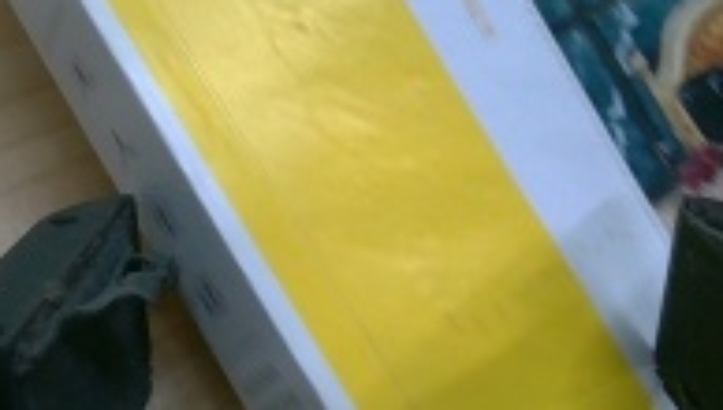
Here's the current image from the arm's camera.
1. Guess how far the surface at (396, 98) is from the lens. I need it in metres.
0.106 metres
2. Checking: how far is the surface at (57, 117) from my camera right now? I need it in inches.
4.9 inches
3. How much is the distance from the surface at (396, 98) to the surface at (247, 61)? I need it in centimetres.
2.0 centimetres
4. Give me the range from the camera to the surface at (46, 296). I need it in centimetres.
6.9 centimetres
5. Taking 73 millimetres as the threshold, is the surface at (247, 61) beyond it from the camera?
Yep
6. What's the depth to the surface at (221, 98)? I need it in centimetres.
9.9 centimetres
